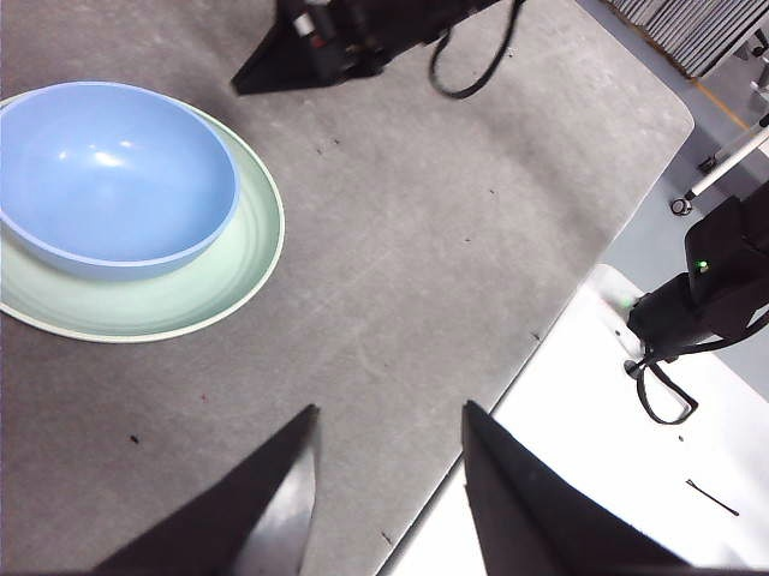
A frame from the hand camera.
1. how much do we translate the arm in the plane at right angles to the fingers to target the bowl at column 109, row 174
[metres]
left: 0.193 m; up: 0.014 m
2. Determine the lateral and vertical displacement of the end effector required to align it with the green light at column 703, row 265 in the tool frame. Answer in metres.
right: 0.248 m; down: 0.066 m
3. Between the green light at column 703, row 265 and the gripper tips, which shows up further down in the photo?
the gripper tips
